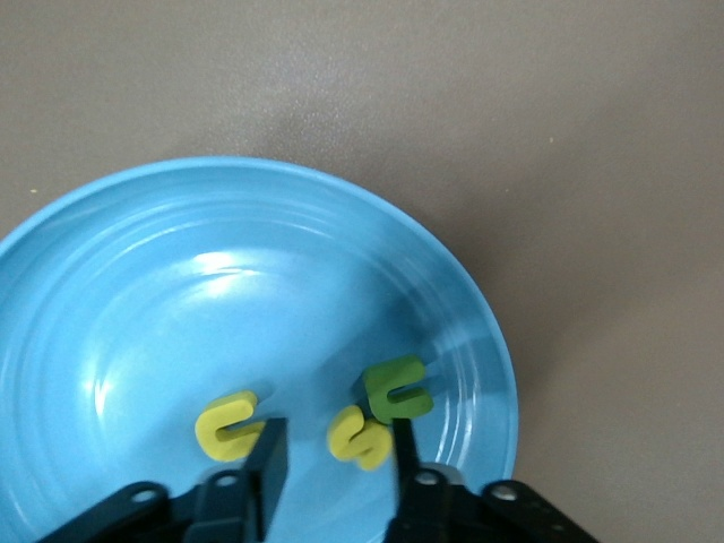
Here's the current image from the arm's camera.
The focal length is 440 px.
> I want to know how far the blue plate near (x=135, y=284) is from the camera. Report lengths in cm. Roughly is fine. Digits only.
16
> From the camera, how far is the spot at pixel (x=373, y=341) in cm? Roughly is fine. Digits only.
17
> is the spot at pixel (x=541, y=470) further away than 25 cm from cam
no
> Now find how far the spot at pixel (x=112, y=125) is from the spot at pixel (x=302, y=238). Report lengths in cm. Roughly is fine. Digits only.
8
> Say the depth of the spot at pixel (x=112, y=125). Report lengths in cm. Roughly is fine. Digits only.
15
> What's the distance to the spot at pixel (x=302, y=238) from the camera position in cm? Roughly is fine. Digits only.
16
> I want to know how far the spot at pixel (x=235, y=251) is from the camera. Report lengths in cm. Roughly is fine. Digits only.
16
> What's the distance to the spot at pixel (x=690, y=275) from the camera position in cm? Roughly is fine. Digits only.
18
